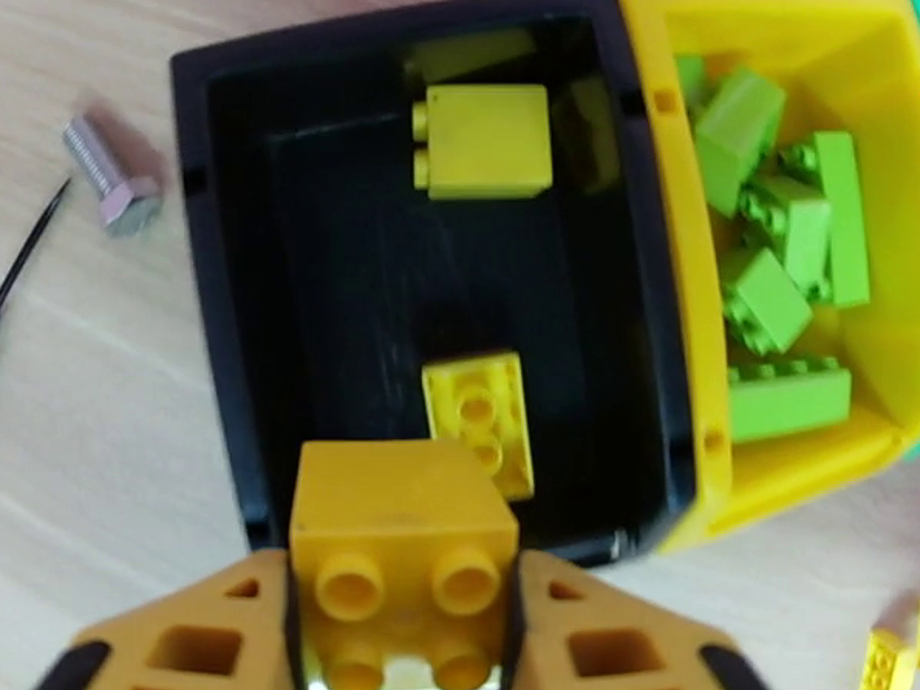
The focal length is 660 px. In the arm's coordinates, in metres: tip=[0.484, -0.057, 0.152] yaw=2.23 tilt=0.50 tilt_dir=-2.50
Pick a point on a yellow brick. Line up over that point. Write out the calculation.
Yellow brick: pixel (473, 396)
Going straight down, the gripper lands at: (414, 583)
Gap right in the image ≈ 0.024 m
Gap up in the image ≈ 0.008 m
Image right, in the arm's axes = (cos(yaw), sin(yaw)) = (cos(2.23), sin(2.23)) = (-0.612, 0.790)
Image up, in the arm's axes = (-sin(yaw), cos(yaw)) = (-0.790, -0.612)
Move = gap right × image right + gap up × image up = 0.024 × (-0.612, 0.790) + 0.008 × (-0.790, -0.612) = (-0.021, 0.014) m
Target = tip + move = (0.484, -0.057) + (-0.021, 0.014) = (0.463, -0.043) m
Length of the move = √((-0.021)² + 0.014²) = 0.025 m
Lined up before moving (within 0.02 m)? 0.025 ≥ 0.02, so no
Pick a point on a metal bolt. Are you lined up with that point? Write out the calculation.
Metal bolt: pixel (130, 201)
Going straight down, the gripper lands at: (414, 583)
Gap right in the image ≈ -0.093 m
Gap up in the image ≈ 0.072 m
Image right, in the arm's axes = (cos(yaw), sin(yaw)) = (cos(2.23), sin(2.23)) = (-0.612, 0.790)
Image up, in the arm's axes = (-sin(yaw), cos(yaw)) = (-0.790, -0.612)
Move = gap right × image right + gap up × image up = -0.093 × (-0.612, 0.790) + 0.072 × (-0.790, -0.612) = (0.000, -0.118) m
Target = tip + move = (0.484, -0.057) + (0.000, -0.118) = (0.484, -0.175) m
Length of the move = √(0.000² + (-0.118)²) = 0.118 m
Lined up (within 0.02 m)? 0.118 ≥ 0.02, so no
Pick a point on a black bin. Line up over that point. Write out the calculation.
Black bin: pixel (340, 279)
Going straight down, the gripper lands at: (414, 583)
Gap right in the image ≈ -0.020 m
Gap up in the image ≈ 0.046 m
Image right, in the arm's axes = (cos(yaw), sin(yaw)) = (cos(2.23), sin(2.23)) = (-0.612, 0.790)
Image up, in the arm's axes = (-sin(yaw), cos(yaw)) = (-0.790, -0.612)
Move = gap right × image right + gap up × image up = -0.020 × (-0.612, 0.790) + 0.046 × (-0.790, -0.612) = (-0.024, -0.044) m
Target = tip + move = (0.484, -0.057) + (-0.024, -0.044) = (0.460, -0.101) m
Length of the move = √((-0.024)² + (-0.044)²) = 0.050 m
Lined up before moving (within 0.02 m)? 0.050 ≥ 0.02, so no
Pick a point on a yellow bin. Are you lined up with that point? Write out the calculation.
Yellow bin: pixel (843, 48)
Going straight down, the gripper lands at: (414, 583)
Gap right in the image ≈ 0.168 m
Gap up in the image ≈ 0.132 m
Image right, in the arm's axes = (cos(yaw), sin(yaw)) = (cos(2.23), sin(2.23)) = (-0.612, 0.790)
Image up, in the arm's axes = (-sin(yaw), cos(yaw)) = (-0.790, -0.612)
Move = gap right × image right + gap up × image up = 0.168 × (-0.612, 0.790) + 0.132 × (-0.790, -0.612) = (-0.207, 0.052) m
Target = tip + move = (0.484, -0.057) + (-0.207, 0.052) = (0.277, -0.005) m
Length of the move = √((-0.207)² + 0.052²) = 0.213 m
Lined up (within 0.02 m)? 0.213 ≥ 0.02, so no
